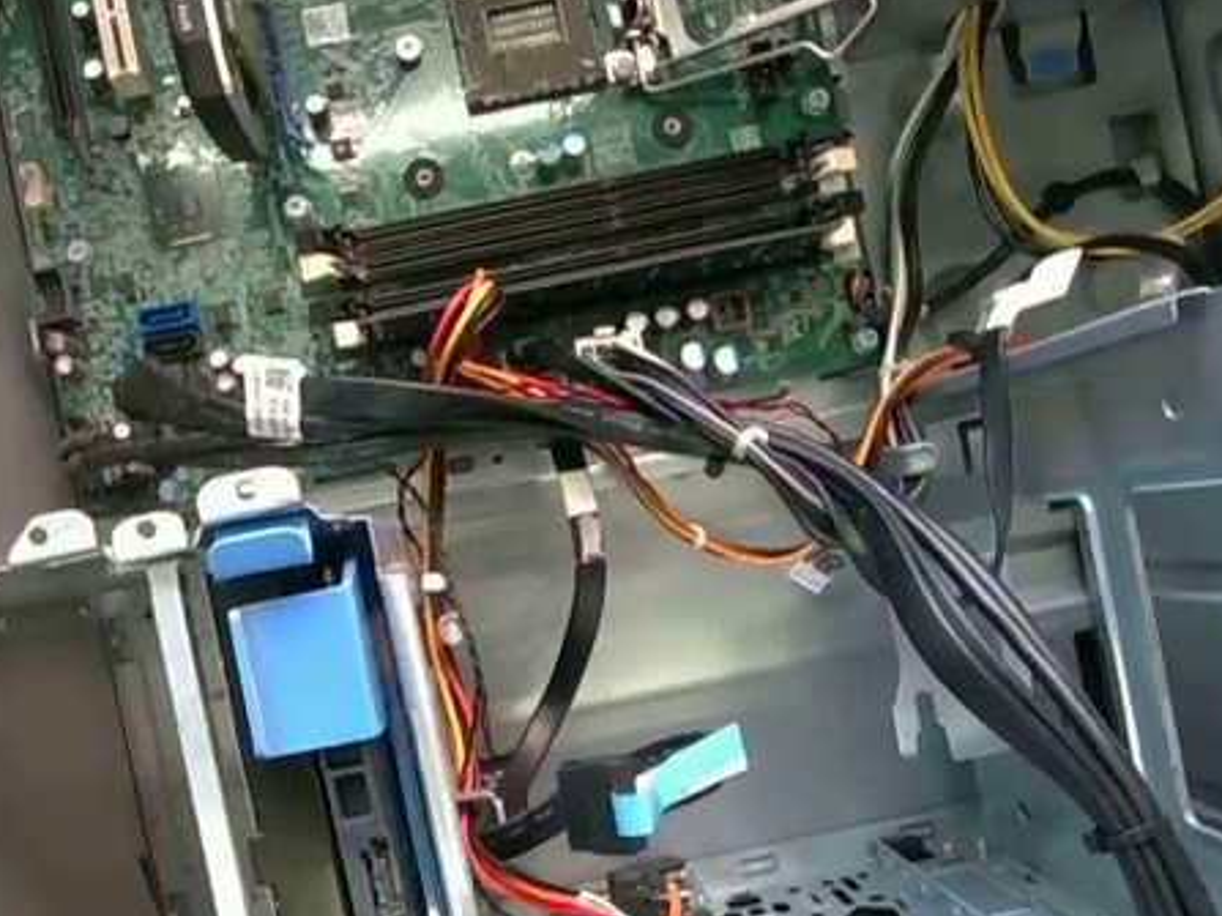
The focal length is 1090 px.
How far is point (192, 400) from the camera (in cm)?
25.9
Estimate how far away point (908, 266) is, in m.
0.316
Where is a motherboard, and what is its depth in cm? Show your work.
Position in the image: (288, 113)
Edges: (14, 168), (853, 161)
Apparent size = sqrt((853 - 14)^2 + (168 - 161)^2) = 839 px
Real size ≈ 24.1 cm
Depth = focal length * real size / apparent size = 1090 * 24.1 / 839 = 31.3 cm
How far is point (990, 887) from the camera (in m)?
0.297
